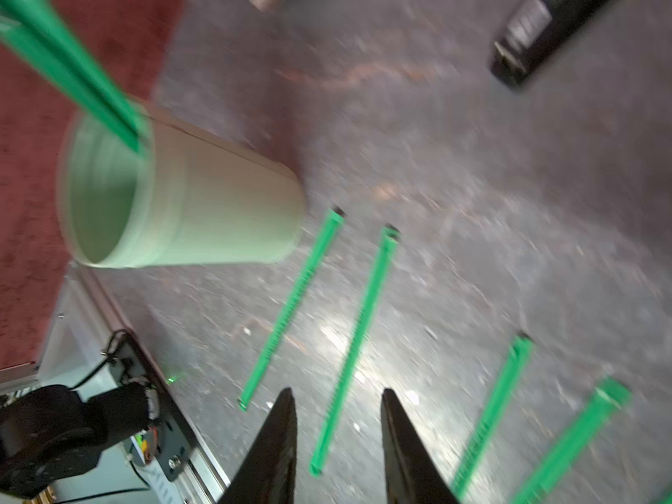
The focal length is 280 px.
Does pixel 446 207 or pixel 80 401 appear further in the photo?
pixel 80 401

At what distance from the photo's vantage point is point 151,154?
161 mm

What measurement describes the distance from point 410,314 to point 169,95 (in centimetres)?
42.6

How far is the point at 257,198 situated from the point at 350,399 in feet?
0.63

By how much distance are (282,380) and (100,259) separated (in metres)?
0.20

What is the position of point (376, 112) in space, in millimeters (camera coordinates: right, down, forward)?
(38, -121, 261)

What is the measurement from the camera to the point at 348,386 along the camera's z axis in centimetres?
27.1

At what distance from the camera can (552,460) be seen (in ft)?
0.65

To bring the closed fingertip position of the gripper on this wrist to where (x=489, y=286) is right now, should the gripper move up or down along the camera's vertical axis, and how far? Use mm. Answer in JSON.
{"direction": "up", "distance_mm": 24}

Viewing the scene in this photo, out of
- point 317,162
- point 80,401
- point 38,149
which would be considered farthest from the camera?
point 38,149

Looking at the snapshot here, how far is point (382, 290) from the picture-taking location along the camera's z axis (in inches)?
10.12

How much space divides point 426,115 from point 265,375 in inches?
11.60

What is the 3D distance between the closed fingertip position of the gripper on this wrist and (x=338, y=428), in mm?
210

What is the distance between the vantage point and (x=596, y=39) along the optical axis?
189mm

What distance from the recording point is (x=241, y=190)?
0.22 m

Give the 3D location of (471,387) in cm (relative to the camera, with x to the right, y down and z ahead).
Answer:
(10.7, 9.9, 22.3)

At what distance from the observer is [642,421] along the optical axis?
0.18 metres

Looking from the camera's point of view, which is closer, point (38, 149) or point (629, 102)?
point (629, 102)

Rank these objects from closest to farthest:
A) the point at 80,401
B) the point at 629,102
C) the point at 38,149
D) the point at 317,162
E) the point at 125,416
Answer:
the point at 629,102 → the point at 317,162 → the point at 80,401 → the point at 125,416 → the point at 38,149

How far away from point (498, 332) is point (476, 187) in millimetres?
106

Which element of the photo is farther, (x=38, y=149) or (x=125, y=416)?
(x=38, y=149)

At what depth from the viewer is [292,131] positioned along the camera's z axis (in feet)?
1.00

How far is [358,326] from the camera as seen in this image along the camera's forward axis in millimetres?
266

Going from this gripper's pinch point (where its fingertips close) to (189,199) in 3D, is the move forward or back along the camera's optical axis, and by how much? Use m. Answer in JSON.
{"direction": "forward", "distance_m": 0.086}

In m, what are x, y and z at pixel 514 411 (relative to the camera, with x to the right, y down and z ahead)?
(0.133, 0.111, 0.210)

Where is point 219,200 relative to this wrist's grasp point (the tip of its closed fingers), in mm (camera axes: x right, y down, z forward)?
(-85, -83, 107)

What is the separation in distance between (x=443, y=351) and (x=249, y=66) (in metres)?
0.36
